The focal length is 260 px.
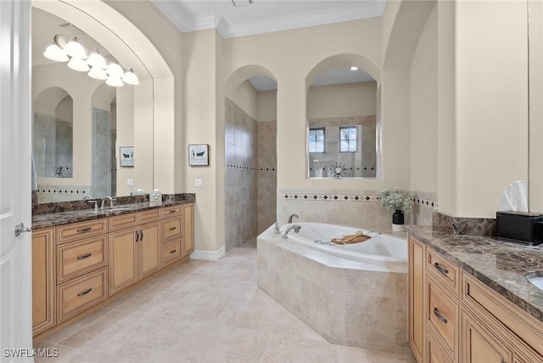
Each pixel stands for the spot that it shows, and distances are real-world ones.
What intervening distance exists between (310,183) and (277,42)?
2.00 metres

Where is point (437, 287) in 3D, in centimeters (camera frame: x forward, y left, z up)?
(118, -77, -49)

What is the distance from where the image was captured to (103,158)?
2.94 metres

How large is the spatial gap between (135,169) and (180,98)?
1149 millimetres

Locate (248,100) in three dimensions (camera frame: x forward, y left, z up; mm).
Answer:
(4953, 453, 1565)

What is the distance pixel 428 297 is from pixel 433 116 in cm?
168

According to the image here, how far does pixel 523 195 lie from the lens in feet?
4.40

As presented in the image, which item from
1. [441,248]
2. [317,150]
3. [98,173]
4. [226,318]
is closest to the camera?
[441,248]

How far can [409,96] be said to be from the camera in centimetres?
307

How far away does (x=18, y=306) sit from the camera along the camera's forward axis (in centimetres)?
129

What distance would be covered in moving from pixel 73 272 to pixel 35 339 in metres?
0.43

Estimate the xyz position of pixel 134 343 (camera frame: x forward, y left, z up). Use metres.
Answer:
(1.72, 0.92, -1.09)

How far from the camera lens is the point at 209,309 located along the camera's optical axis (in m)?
2.18

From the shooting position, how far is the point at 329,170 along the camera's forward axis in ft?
17.3

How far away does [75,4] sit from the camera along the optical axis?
242 cm

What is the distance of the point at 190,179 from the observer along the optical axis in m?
3.60

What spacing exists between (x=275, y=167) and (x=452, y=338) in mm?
4526

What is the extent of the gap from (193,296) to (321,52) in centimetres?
326

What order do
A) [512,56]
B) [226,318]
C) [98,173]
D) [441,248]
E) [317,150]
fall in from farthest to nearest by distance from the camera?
[317,150] > [98,173] > [226,318] > [512,56] > [441,248]

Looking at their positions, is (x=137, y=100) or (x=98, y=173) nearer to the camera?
(x=98, y=173)

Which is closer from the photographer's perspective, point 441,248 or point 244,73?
point 441,248

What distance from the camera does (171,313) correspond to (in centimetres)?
211

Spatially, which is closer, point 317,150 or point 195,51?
point 195,51
